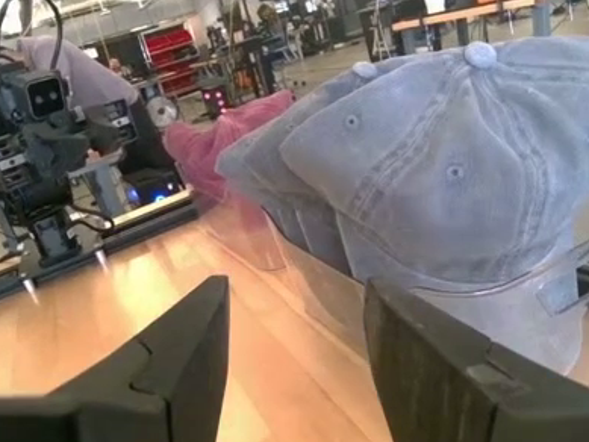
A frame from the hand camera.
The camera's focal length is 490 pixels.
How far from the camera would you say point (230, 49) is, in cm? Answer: 480.0 cm, roughly.
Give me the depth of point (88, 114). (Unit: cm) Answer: About 56.5 cm from the camera.
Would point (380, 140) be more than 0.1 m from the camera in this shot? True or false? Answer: true
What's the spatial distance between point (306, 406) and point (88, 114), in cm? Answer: Somewhere around 42.2 cm.
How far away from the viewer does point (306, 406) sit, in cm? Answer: About 34.9 cm from the camera.
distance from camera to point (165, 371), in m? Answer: Somewhere near 0.062 m.
